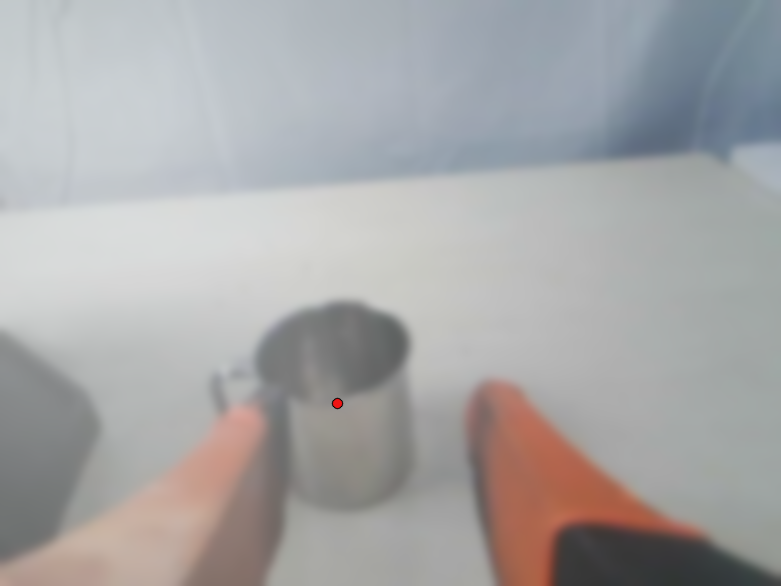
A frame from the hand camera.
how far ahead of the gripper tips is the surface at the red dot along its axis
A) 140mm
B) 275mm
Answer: A
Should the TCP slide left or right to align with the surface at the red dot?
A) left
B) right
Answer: A
